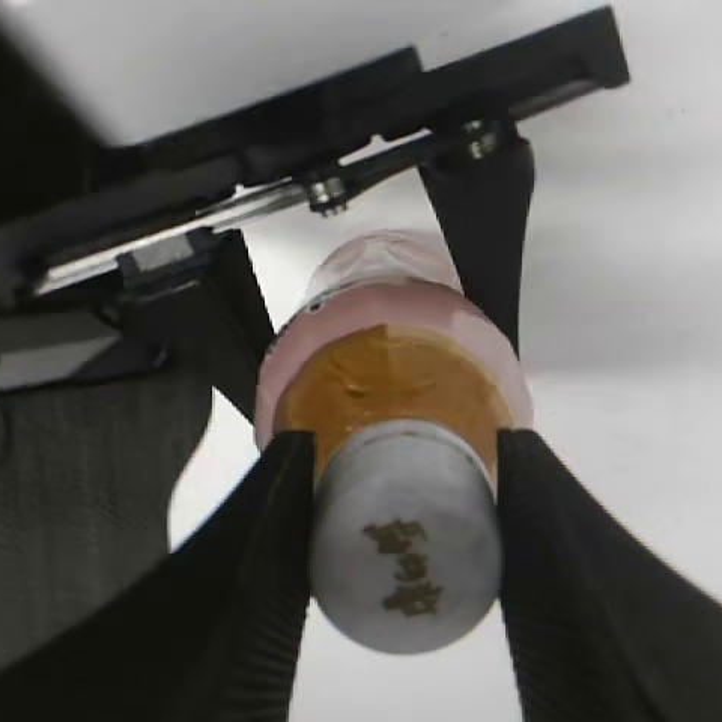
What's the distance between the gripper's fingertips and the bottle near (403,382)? 2.7 cm.
